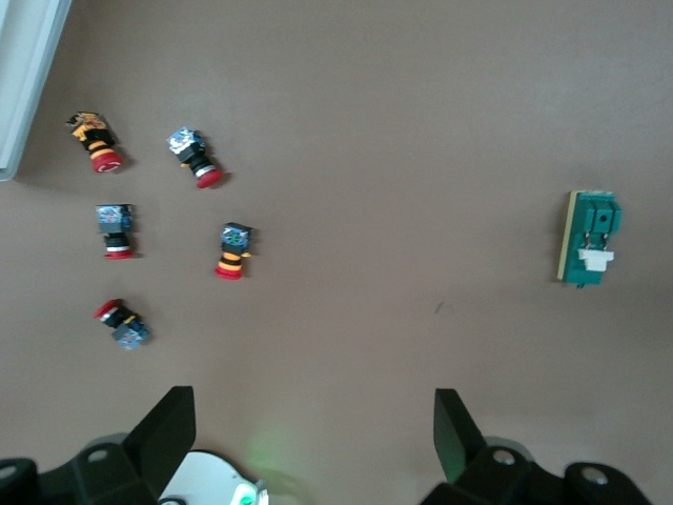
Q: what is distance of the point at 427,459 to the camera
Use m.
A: about 0.648m
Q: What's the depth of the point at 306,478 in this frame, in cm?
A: about 67.4cm
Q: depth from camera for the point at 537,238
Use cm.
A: about 55.8cm
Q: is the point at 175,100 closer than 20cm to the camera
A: no
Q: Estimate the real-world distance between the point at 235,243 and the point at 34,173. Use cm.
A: about 32.3cm
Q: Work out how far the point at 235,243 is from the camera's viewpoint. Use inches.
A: about 22.1in
